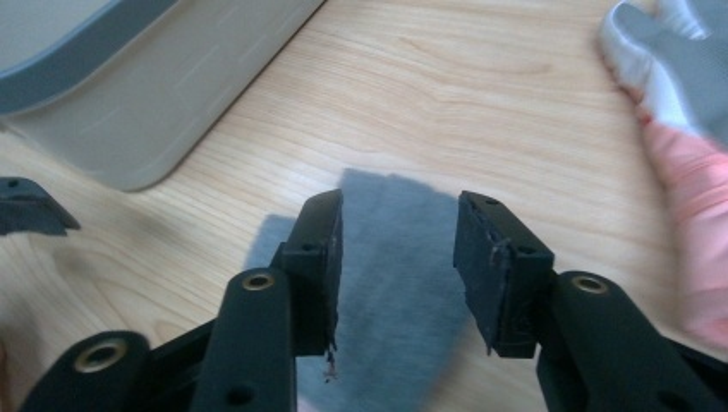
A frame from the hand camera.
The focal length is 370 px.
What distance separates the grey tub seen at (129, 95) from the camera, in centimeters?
18.2

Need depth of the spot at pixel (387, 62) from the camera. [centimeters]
24.6

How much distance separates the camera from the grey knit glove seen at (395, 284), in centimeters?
15.4

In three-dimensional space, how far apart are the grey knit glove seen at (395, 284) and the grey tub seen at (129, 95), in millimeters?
157

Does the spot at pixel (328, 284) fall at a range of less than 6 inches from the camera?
Yes

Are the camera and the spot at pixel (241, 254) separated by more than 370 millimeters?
No

